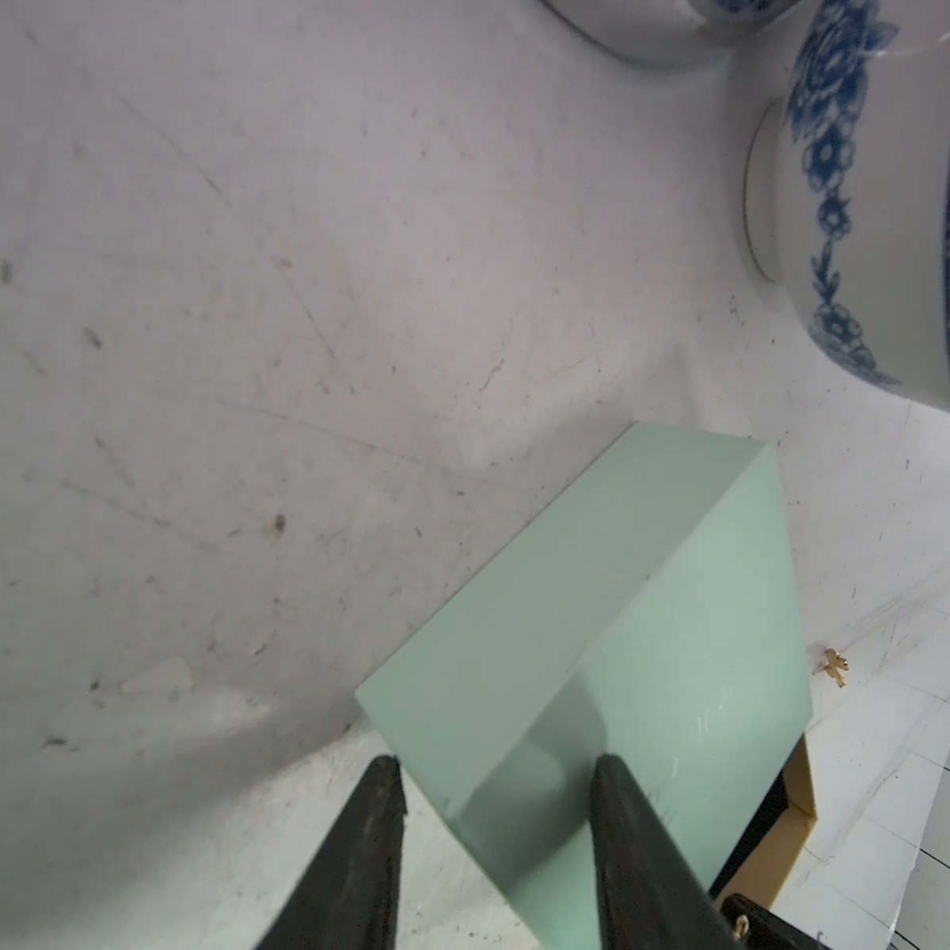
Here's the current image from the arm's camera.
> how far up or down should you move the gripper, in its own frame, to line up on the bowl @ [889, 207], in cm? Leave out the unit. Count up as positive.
+8.5
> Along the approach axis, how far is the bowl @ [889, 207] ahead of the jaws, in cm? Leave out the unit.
4.5
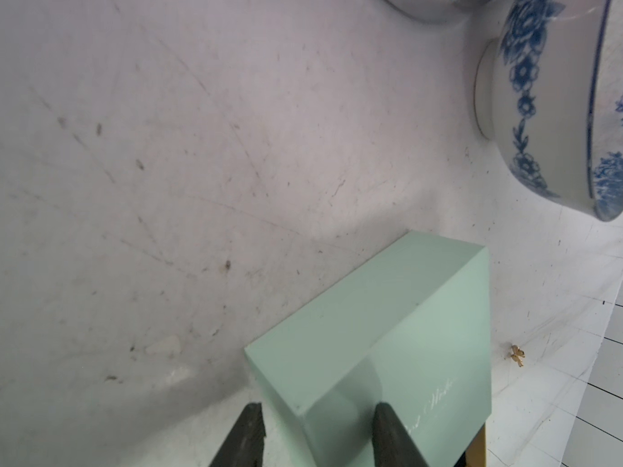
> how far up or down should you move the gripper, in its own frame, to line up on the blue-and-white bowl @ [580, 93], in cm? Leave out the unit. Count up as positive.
+8.4
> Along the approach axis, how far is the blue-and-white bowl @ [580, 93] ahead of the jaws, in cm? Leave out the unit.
4.3
